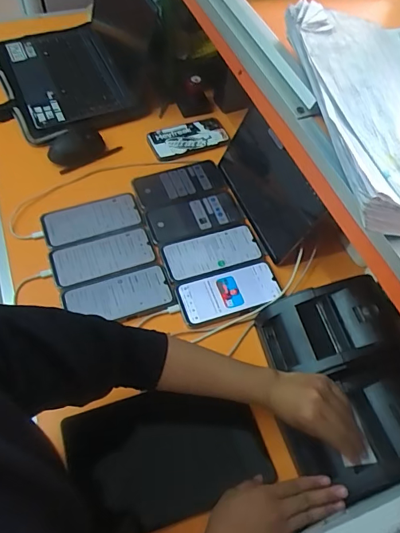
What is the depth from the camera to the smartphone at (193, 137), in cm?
88.8
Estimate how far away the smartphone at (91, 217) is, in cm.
75.9
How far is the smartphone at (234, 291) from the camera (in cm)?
69.5
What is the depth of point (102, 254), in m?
0.71
